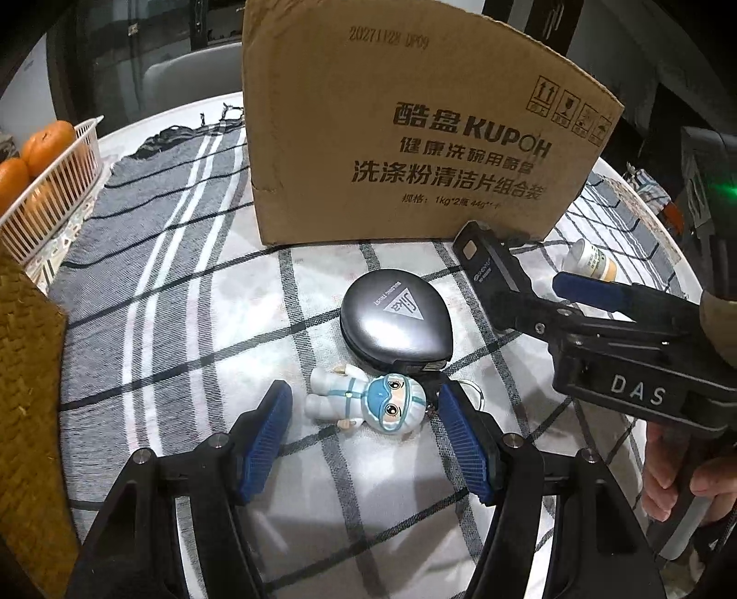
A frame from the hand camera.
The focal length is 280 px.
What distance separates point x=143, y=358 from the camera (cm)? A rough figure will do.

About 12 centimetres.

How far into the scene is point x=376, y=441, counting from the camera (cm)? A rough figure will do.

About 12 centimetres.

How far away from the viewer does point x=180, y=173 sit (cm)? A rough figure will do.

About 21 centimetres.

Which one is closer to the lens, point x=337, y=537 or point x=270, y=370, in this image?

Point x=337, y=537.

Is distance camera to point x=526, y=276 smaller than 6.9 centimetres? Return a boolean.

False

